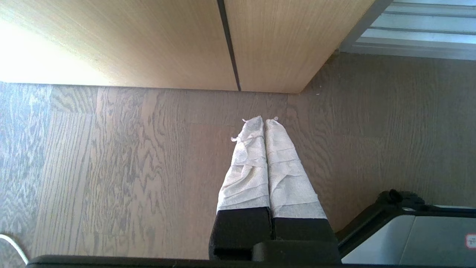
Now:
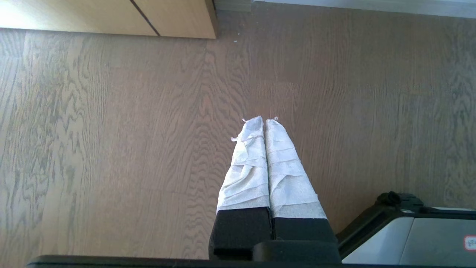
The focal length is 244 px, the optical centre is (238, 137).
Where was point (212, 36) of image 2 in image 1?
[299, 90]
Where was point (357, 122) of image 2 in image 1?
[448, 177]
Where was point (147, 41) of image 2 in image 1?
[225, 95]
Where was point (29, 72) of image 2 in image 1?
[104, 130]
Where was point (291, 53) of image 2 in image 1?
[376, 105]
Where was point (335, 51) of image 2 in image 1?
[422, 103]
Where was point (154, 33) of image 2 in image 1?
[235, 88]
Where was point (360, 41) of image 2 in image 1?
[448, 92]
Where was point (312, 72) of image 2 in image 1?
[398, 126]
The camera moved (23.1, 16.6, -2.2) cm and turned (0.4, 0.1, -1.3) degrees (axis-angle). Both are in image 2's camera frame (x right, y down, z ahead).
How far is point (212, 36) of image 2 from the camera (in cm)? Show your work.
Same point in image 1: (299, 90)
Lens distortion: small
Corrected for the turn = (299, 90) rotated by (-0.4, -0.1, 1.3) degrees = (299, 93)
Disparity in x = 299 − 212 = 87 px
Pixels from centre = 299 − 238 = 61 px
Depth = (focal length × move right − pixels from centre × move ahead) ÷ disparity = (244 × 23.1 − 61 × (-2.2)) ÷ 87 = (5636.4 − (-134.2)) ÷ 87 = 5770.6 ÷ 87 = 66.3 cm
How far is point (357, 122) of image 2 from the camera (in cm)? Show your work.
Same point in image 1: (448, 177)
Lens distortion: small
Corrected for the turn = (448, 177) rotated by (-0.4, -0.1, 1.3) degrees = (447, 183)
Disparity in x = 447 − 357 = 90 px
Pixels from centre = 447 − 238 = 209 px
Depth = (focal length × move right − pixels from centre × move ahead) ÷ disparity = (244 × 23.1 − 209 × (-2.2)) ÷ 90 = (5636.4 − (-459.8)) ÷ 90 = 6096.2 ÷ 90 = 67.7 cm
